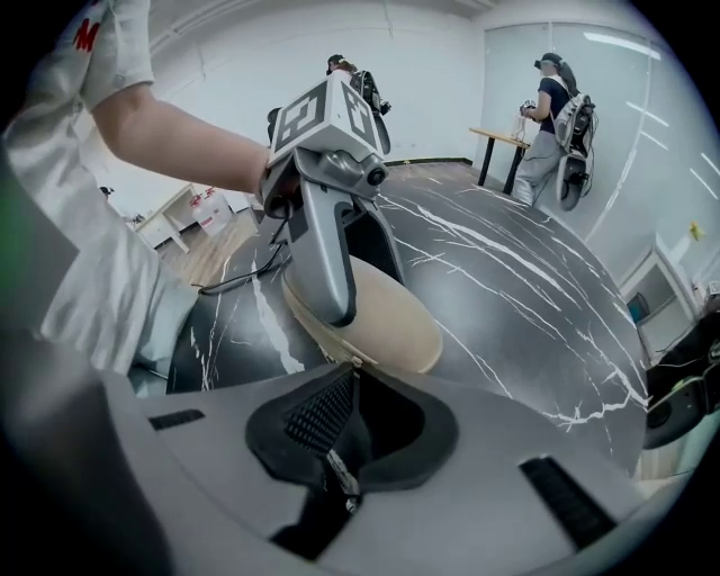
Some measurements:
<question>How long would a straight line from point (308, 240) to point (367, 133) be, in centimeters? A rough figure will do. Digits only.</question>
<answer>11</answer>
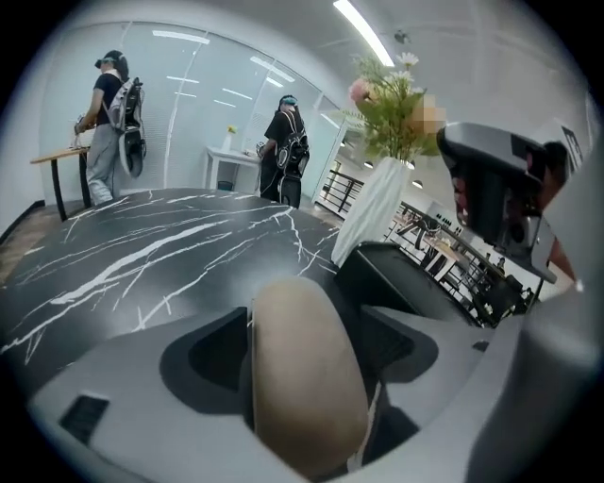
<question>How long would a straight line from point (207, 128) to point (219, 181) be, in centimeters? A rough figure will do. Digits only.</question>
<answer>82</answer>
